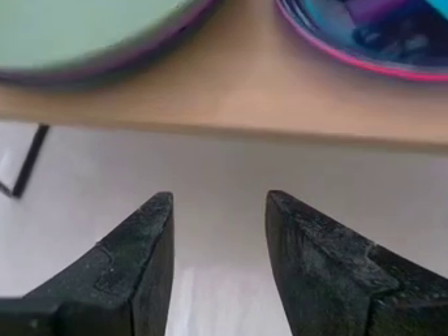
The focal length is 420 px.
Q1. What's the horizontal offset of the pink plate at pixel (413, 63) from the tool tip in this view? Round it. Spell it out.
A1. right ten centimetres

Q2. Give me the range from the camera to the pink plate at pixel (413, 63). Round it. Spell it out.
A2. twenty centimetres

